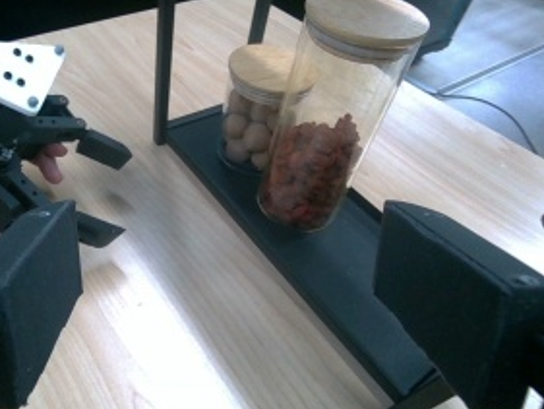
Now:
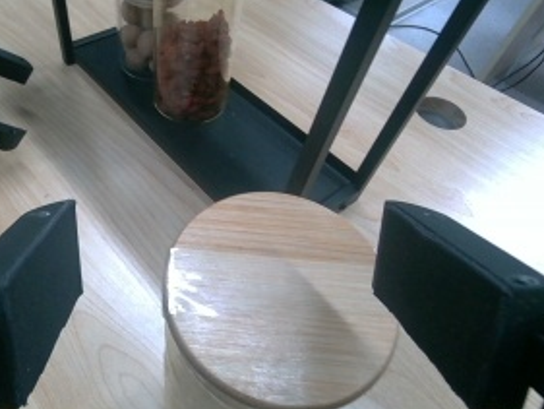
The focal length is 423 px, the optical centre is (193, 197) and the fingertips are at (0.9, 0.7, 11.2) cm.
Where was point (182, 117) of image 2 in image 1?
[291, 223]
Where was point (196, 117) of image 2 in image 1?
[307, 225]
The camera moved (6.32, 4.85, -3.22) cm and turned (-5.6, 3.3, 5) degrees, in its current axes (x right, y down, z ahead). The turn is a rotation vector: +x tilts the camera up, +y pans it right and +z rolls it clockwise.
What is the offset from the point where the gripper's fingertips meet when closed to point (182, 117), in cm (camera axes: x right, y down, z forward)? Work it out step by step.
Match in image 1: (291, 223)
Lens distortion: small
Without the rotation = (291, 223) rotated by (5.6, -3.3, -5) degrees = (266, 174)
Disparity in x = 266 - 182 = 84 px
Pixels from centre = 266 - 193 = 73 px
Depth = (focal length * move right - pixels from centre * move ahead) / disparity = (423 * 6.32 - 73 * (-3.22)) / 84 = (2673.36 - (-235.06)) / 84 = 2908.42 / 84 = 34.6 cm
Right of the camera = (x - centre x) * depth / focal length = (182 - 193) * 34.6 / 423 = -0.9 cm
Down from the camera = (y - centre y) * depth / focal length = (117 - 197) * 34.6 / 423 = -6.5 cm
From the fingertips = (right, down, depth) - fingertips = (-0.9, -6.5, 34.6) - (0.9, 0.7, 11.2) = (-1.8, -7.2, 23.4) cm
Between the fingers? no
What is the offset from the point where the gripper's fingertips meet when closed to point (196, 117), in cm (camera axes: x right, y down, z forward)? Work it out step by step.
Match in image 1: (307, 225)
Lens distortion: small
Without the rotation = (307, 225) rotated by (5.6, -3.3, -5) degrees = (281, 175)
Disparity in x = 281 - 196 = 85 px
Pixels from centre = 281 - 193 = 88 px
Depth = (focal length * move right - pixels from centre * move ahead) / disparity = (423 * 6.32 - 88 * (-3.22)) / 85 = (2673.36 - (-283.36)) / 85 = 2956.72 / 85 = 34.8 cm
Right of the camera = (x - centre x) * depth / focal length = (196 - 193) * 34.8 / 423 = 0.2 cm
Down from the camera = (y - centre y) * depth / focal length = (117 - 197) * 34.8 / 423 = -6.6 cm
From the fingertips = (right, down, depth) - fingertips = (0.2, -6.6, 34.8) - (0.9, 0.7, 11.2) = (-0.7, -7.3, 23.6) cm
Between the fingers? no
